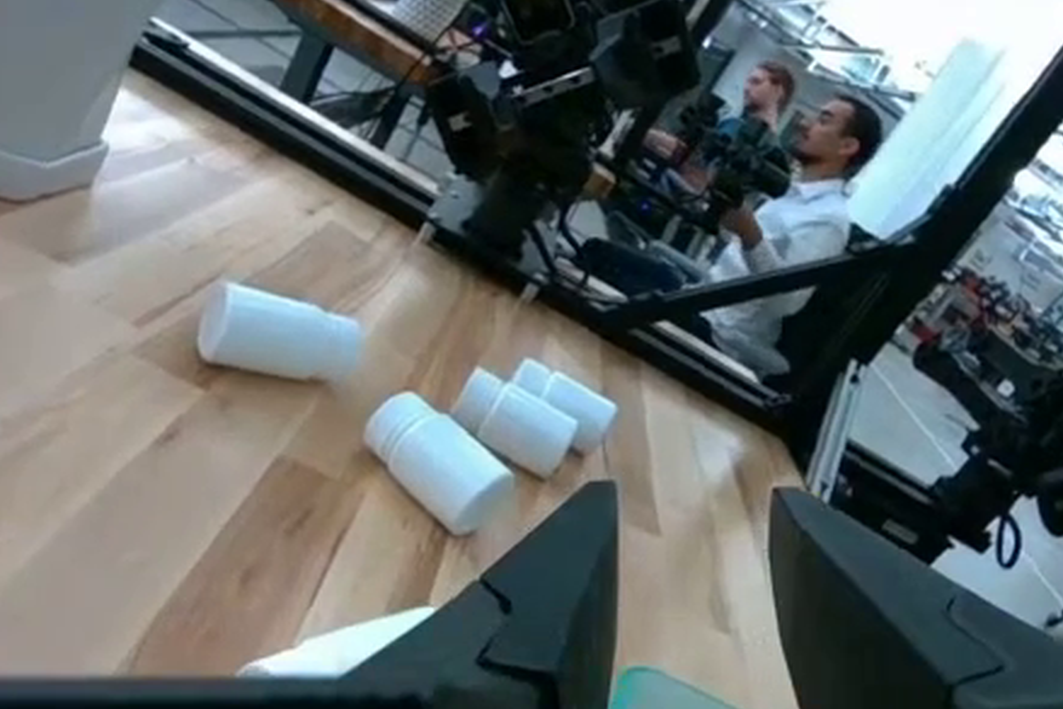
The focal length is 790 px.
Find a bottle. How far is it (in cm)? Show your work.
Pixel: (446, 470)
Opposite edges: (382, 406), (493, 517)
Size in the image = sqrt((493 - 382)^2 + (517 - 406)^2) = 157 px
True size: about 7.9 cm
Distance = focal length * true size / size in the image = 790 * 7.9 / 157 = 39.8 cm
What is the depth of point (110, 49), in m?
0.394
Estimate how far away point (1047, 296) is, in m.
4.119
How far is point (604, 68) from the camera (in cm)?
48.9
